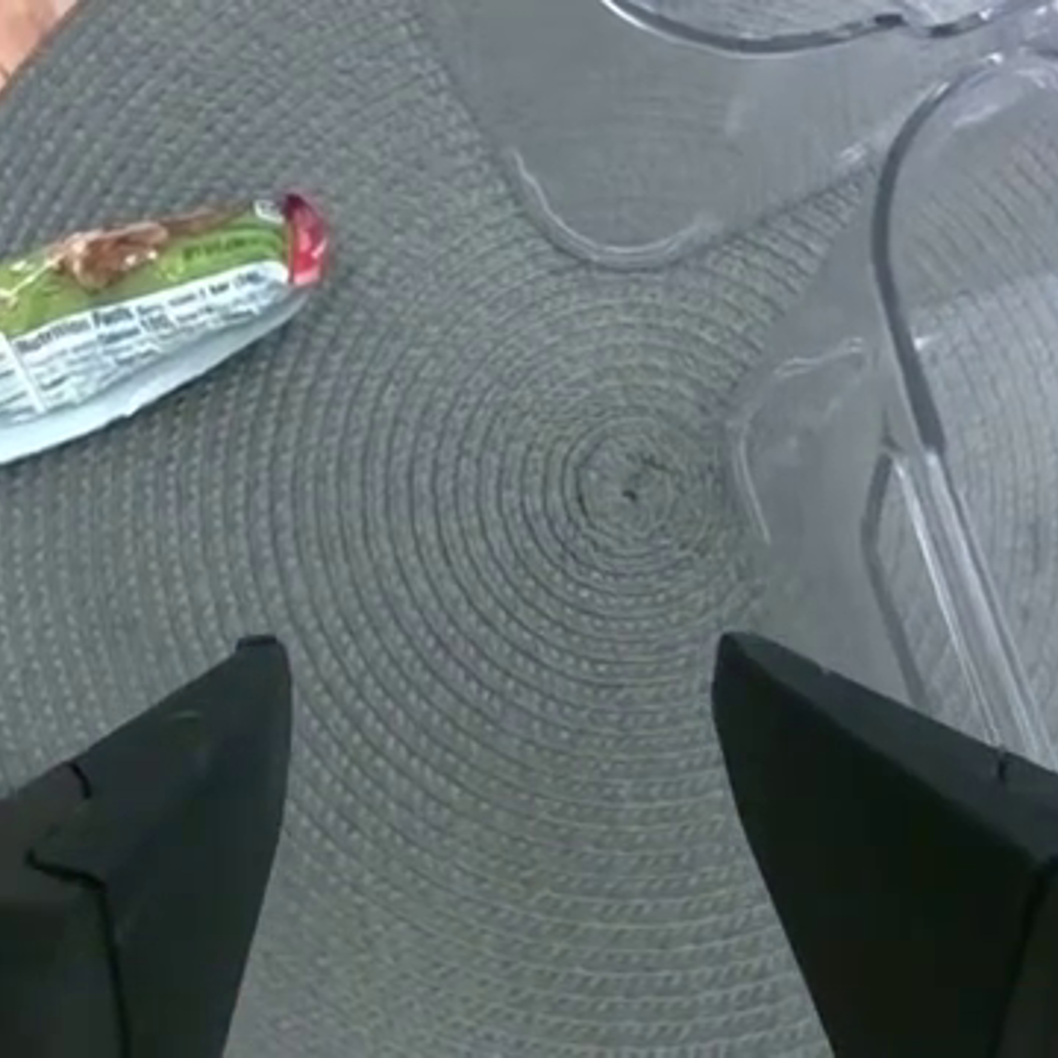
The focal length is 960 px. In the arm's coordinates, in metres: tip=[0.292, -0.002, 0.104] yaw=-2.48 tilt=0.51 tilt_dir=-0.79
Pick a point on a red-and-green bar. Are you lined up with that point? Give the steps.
Red-and-green bar: at (63, 324)
Going straight down, the gripper lands at: (515, 678)
Gap right in the image ~ -0.101 m
Gap up in the image ~ 0.079 m
Image right, in the arm's axes = (cos(yaw), sin(yaw)) = (cos(-2.48), sin(-2.48)) = (-0.789, -0.614)
Image up, in the arm's axes = (-sin(yaw), cos(yaw)) = (0.614, -0.789)
Move = gap right * image right + gap up * image up = -0.101 * (-0.789, -0.614) + 0.079 * (0.614, -0.789) = (0.128, 0.000) m
Target = tip + move = (0.292, -0.002) + (0.128, 0.000) = (0.420, -0.002) m
Distance to move = sqrt(0.128**2 + 0.000**2) = 0.128 m
Lined up (within 0.02 m)? 0.128 >= 0.02, so no
